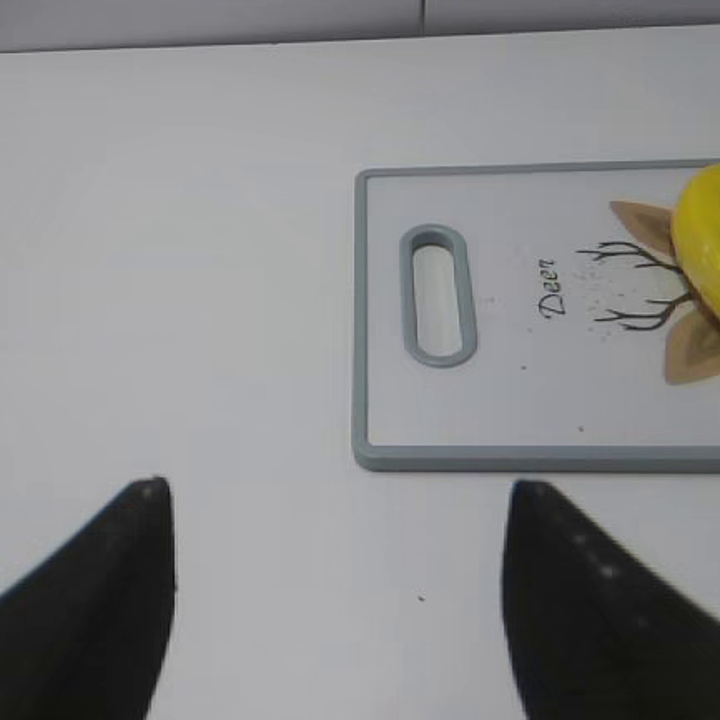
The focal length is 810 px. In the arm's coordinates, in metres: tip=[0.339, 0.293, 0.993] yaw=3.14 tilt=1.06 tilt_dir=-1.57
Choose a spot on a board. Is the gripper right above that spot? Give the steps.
Board: pixel (504, 414)
Going straight down, the gripper lands: below the picture
Error right in the picture ≈ 0.085 m
Error up in the picture ≈ 0.176 m
Picture right, in the arm's axes = (cos(yaw), sin(yaw)) = (cos(3.14), sin(3.14)) = (-1.000, 0.002)
Picture up, in the arm's axes = (-sin(yaw), cos(yaw)) = (-0.002, -1.000)
Move = error right × picture right + error up × picture up = 0.085 × (-1.000, 0.002) + 0.176 × (-0.002, -1.000) = (-0.085, -0.176) m
New position = tip + move = (0.339, 0.293) + (-0.085, -0.176) = (0.254, 0.117) m
Distance to move = √((-0.085)² + (-0.176)²) = 0.195 m
Lined up (within 0.02 m)? 0.195 ≥ 0.02, so no
